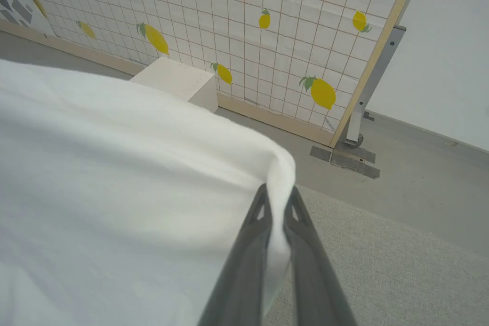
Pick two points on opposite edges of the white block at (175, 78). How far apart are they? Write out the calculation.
Physical size ≈ 25.1 cm
Endpoints: (146, 67), (216, 94)
Size in pixels = √((216 - 146)² + (94 - 67)²) = 75 px
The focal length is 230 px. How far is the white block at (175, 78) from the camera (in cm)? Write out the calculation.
Distance from the camera = focal length · physical size / size in pixels = 230 · 25.1 / 75 = 77.0 cm
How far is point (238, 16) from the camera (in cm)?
61.6
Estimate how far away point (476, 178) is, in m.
0.812
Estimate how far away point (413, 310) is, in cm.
24.1
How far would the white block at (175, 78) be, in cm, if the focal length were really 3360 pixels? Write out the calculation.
Distance from the camera = focal length · physical size / size in pixels = 3360 · 25.1 / 75 = 1124.5 cm
